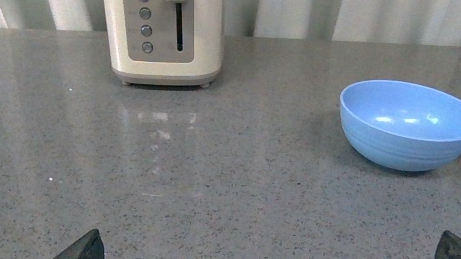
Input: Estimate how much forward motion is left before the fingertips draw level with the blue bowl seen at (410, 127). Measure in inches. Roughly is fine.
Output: 13 in
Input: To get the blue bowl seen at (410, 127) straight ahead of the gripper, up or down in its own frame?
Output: down
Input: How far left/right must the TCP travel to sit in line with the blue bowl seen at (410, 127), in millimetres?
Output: 192 mm to the right
